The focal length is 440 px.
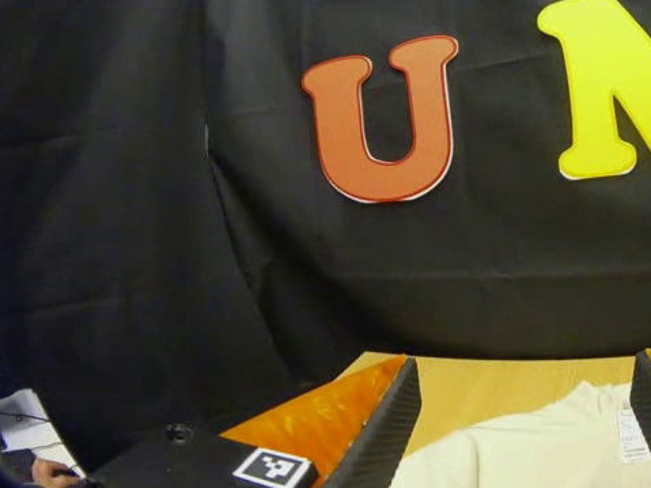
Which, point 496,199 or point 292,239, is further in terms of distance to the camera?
point 292,239

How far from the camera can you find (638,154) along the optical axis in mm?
441

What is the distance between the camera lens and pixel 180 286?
87.8 centimetres

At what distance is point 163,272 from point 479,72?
0.726 m

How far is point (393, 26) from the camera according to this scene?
62.8 cm

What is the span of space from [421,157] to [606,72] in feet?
1.027

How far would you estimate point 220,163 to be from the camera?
890mm

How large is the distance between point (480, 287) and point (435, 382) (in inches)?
7.85

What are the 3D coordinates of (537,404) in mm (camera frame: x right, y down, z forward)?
(267, 268, 525)

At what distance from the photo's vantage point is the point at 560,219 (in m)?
0.539

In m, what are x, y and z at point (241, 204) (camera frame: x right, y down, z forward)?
(-0.179, -0.083, 0.895)

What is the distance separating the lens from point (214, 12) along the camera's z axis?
0.824 m

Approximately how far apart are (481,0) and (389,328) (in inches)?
25.57

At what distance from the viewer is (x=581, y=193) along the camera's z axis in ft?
1.666

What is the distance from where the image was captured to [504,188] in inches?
22.78

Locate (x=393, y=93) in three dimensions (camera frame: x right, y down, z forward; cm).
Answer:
(9.7, -27.0, 65.3)

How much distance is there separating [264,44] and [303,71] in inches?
5.02

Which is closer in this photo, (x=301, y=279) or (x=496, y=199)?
(x=496, y=199)

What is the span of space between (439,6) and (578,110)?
30.0 centimetres

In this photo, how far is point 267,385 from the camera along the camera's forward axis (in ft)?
3.189

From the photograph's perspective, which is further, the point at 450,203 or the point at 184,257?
the point at 184,257
